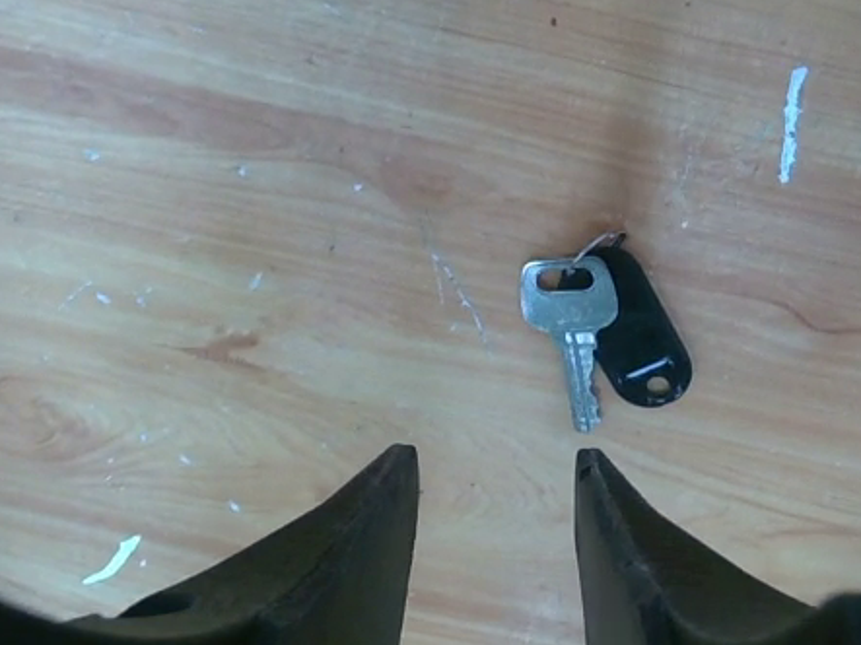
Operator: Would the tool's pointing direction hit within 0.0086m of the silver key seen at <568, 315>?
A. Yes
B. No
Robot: B
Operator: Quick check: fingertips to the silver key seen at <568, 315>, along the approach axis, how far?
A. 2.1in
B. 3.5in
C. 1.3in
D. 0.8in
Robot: A
